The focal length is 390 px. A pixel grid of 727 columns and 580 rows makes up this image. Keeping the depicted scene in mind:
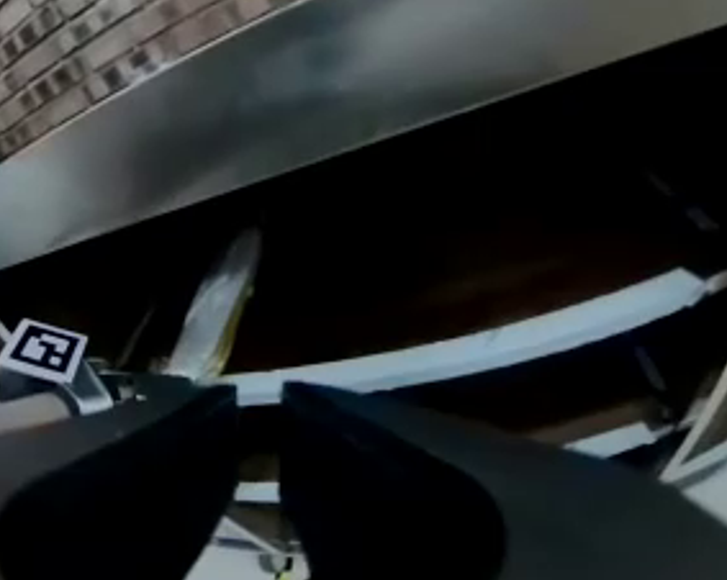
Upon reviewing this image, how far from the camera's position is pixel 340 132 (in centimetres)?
18.5

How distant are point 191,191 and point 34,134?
82.7cm

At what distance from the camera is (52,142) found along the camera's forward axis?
0.18m

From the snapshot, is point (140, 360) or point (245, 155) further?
point (140, 360)

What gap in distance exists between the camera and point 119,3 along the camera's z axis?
47.1 centimetres

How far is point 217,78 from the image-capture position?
160 mm

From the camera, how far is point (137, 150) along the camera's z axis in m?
0.18

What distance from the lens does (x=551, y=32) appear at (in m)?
0.15

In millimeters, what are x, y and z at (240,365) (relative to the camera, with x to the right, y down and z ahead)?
(-136, 90, 435)

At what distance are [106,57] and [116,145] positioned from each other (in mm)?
608

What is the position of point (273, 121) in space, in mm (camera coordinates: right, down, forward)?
(-43, -84, 179)

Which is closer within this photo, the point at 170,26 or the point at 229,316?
the point at 229,316

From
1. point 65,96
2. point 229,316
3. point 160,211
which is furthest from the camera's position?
point 65,96

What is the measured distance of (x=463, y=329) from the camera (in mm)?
380

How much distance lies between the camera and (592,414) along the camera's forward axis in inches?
21.61

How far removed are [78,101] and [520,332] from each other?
86.7 centimetres

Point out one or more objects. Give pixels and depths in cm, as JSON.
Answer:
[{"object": "slipper", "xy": [217, 293], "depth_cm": 48.1}, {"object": "cart", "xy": [466, 50], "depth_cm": 16.0}]

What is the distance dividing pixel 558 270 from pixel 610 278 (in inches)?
1.90
